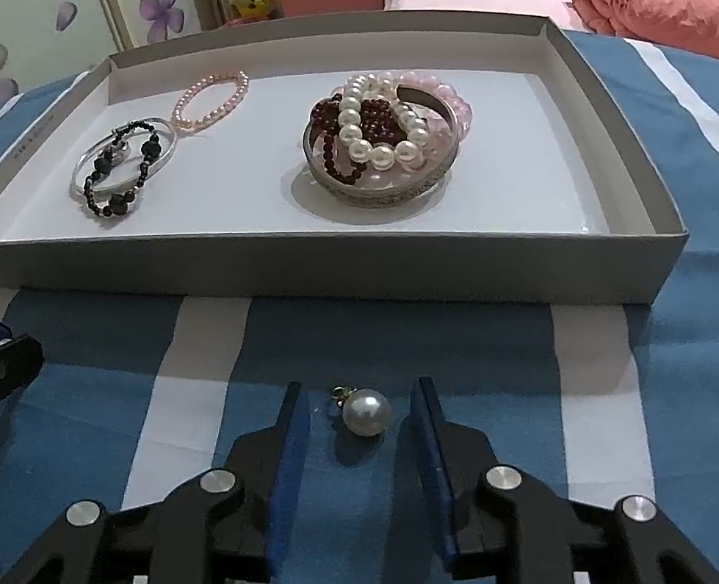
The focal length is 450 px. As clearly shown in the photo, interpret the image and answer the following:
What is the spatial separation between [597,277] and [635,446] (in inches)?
2.10

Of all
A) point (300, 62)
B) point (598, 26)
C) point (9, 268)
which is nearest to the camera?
point (9, 268)

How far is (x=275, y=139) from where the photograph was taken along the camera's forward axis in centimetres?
21.9

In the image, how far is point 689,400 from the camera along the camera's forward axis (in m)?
0.11

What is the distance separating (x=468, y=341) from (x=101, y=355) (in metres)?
0.13

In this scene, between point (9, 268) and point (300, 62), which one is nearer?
point (9, 268)

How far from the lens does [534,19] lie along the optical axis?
9.28 inches

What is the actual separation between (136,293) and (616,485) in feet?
0.58

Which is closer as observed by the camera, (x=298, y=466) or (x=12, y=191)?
(x=298, y=466)

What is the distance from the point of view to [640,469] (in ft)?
0.34

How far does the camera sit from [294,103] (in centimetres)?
24.1

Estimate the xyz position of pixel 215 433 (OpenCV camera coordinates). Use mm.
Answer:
(-43, 43, 128)

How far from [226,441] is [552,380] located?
0.326ft

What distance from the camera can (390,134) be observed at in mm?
185

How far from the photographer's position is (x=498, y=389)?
128 mm

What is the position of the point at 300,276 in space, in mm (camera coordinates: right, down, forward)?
(-18, -5, 141)

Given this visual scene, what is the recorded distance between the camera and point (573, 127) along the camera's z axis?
0.20 meters

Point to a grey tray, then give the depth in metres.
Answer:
(289, 275), 0.141 metres
